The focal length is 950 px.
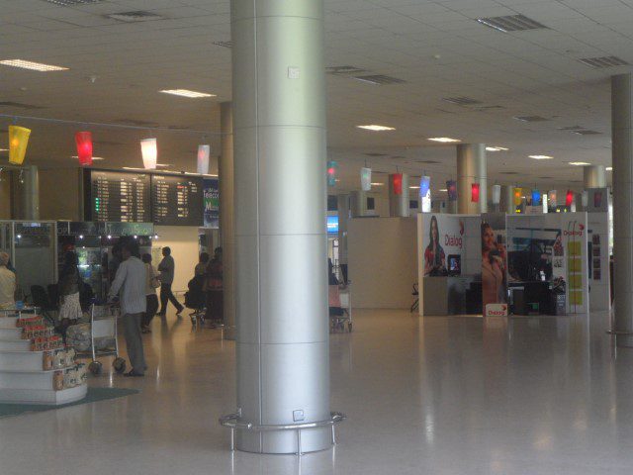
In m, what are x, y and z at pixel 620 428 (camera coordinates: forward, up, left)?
(7.60, -1.53, -2.44)

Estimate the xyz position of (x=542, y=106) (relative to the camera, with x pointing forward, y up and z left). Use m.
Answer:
(16.84, 2.33, -4.01)

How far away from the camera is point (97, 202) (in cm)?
2339

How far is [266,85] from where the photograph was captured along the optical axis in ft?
22.5

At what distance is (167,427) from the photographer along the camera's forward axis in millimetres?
7945

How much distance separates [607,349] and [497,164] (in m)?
14.9

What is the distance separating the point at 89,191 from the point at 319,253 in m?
17.5

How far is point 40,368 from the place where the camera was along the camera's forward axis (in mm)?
9328

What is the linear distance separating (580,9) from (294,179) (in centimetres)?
497

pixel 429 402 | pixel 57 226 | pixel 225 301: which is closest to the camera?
pixel 429 402

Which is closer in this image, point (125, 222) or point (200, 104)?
point (200, 104)

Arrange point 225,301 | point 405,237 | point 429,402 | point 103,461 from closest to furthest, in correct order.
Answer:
point 103,461 → point 429,402 → point 225,301 → point 405,237

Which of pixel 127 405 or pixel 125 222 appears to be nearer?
pixel 127 405

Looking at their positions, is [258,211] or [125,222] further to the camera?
[125,222]

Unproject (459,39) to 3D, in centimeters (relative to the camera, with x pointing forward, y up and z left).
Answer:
(1148, 240, -173)

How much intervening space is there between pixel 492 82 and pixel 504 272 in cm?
645

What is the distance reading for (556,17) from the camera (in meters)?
10.6

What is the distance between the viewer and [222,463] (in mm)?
6570

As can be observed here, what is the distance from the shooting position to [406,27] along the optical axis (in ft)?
35.5

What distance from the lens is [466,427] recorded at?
7.77 m

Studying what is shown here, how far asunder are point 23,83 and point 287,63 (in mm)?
7976

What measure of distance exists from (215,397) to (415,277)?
14.0m

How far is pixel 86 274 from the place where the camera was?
63.9 ft
